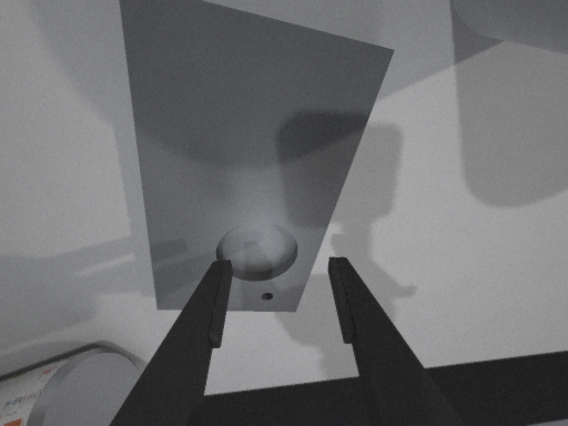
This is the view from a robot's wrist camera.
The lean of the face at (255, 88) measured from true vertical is 90 deg.
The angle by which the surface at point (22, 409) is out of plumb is 6 deg.
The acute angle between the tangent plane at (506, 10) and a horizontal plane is 84 deg.
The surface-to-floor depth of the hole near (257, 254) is 6 millimeters.
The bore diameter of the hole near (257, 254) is 39 millimeters.
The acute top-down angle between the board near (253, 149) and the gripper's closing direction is 78 deg.
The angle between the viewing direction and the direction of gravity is 36 deg.
